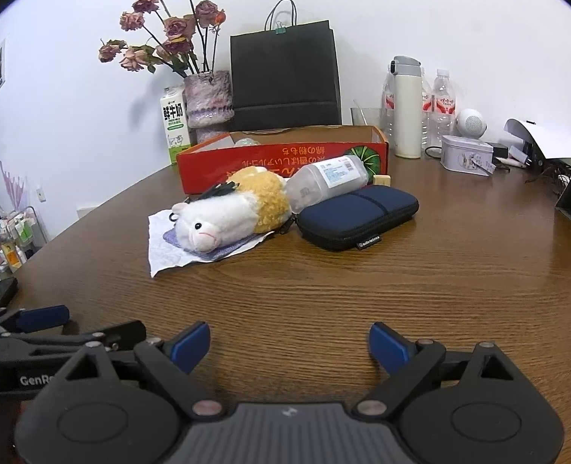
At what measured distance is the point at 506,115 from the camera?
0.529 m

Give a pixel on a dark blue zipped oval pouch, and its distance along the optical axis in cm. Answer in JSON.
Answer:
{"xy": [360, 217], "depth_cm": 25.1}

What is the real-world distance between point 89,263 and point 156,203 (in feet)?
0.586

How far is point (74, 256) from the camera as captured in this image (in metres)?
0.307

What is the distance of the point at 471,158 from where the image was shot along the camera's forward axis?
0.440 m

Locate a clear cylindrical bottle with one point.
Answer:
(328,181)

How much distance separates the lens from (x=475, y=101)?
54.6cm

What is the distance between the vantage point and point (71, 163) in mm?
970

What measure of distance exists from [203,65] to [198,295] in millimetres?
605

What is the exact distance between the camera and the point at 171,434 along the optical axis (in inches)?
1.61

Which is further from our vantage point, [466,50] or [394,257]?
[466,50]

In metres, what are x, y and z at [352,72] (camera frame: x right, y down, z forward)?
(0.166, -0.410, 0.614)

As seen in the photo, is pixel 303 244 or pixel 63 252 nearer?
pixel 303 244

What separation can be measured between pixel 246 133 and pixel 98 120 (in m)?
0.717

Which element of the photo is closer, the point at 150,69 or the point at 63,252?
the point at 63,252

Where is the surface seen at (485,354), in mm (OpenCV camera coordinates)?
(66, 38, 68)

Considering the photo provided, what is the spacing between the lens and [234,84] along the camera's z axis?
1.977ft

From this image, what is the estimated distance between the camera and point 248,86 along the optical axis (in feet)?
1.966

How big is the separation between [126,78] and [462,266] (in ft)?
3.433
